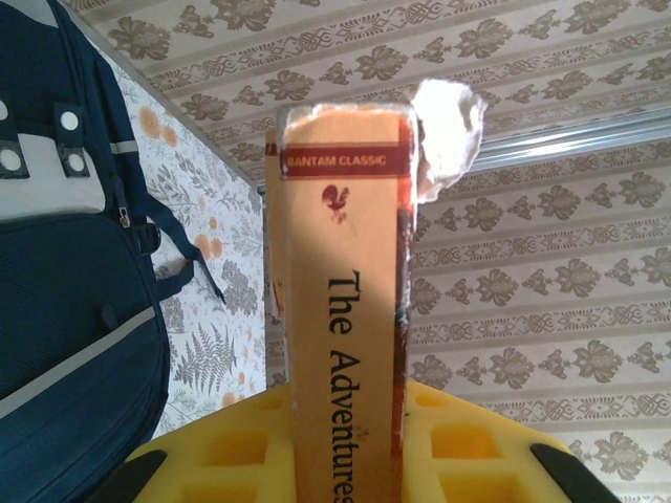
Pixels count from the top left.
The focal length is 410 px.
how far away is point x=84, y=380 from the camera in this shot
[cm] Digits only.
28.6
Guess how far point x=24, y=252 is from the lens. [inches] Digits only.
10.4
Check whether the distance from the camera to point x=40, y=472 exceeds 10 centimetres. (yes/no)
yes
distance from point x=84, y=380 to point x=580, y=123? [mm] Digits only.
831
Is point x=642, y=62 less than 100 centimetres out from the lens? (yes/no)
yes
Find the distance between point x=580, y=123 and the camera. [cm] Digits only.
73.5
